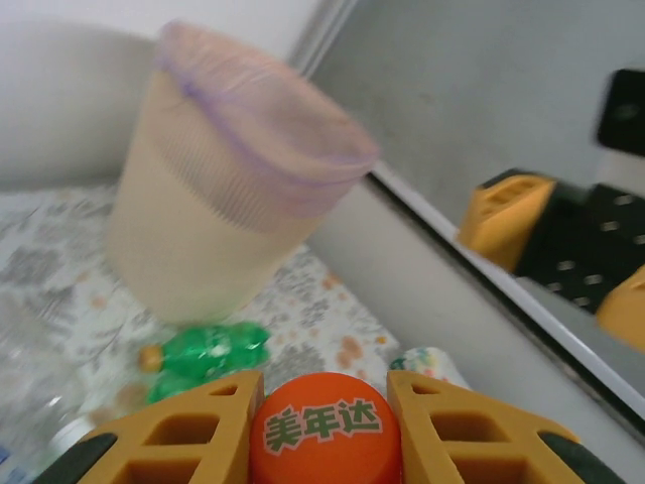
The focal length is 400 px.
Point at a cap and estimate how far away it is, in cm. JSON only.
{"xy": [151, 355], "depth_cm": 42.2}
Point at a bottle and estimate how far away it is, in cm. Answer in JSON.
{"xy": [203, 355], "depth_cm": 44.7}
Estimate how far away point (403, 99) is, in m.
0.792
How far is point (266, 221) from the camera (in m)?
0.414
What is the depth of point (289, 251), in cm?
52.5
